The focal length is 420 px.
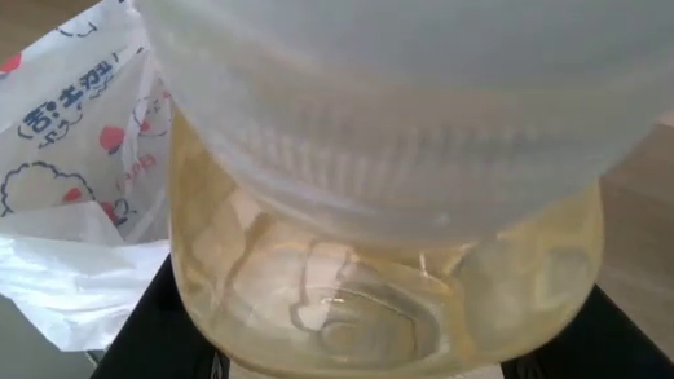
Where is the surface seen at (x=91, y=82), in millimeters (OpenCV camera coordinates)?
(-227, -99, 376)

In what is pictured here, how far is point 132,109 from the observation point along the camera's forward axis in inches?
16.57

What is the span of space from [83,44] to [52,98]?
0.06m

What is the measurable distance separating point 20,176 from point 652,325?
0.56m

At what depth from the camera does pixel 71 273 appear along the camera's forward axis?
0.26 metres

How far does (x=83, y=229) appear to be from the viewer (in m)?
0.34

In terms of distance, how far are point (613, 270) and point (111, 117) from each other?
0.49 m

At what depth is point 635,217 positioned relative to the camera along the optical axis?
16.59 inches

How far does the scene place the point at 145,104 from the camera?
0.43 metres

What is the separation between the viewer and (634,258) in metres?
0.40

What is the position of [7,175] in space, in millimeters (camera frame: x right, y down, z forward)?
(-290, -13, 351)

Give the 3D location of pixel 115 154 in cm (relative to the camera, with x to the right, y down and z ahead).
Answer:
(-22.5, -3.6, 41.5)

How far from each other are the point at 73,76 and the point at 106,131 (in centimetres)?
6.8

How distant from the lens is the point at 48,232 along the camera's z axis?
33.3 centimetres

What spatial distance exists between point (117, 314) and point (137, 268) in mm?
57

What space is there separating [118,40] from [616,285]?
19.17 inches

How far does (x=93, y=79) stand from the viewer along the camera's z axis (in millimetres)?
376

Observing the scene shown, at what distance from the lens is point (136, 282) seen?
28.3 centimetres
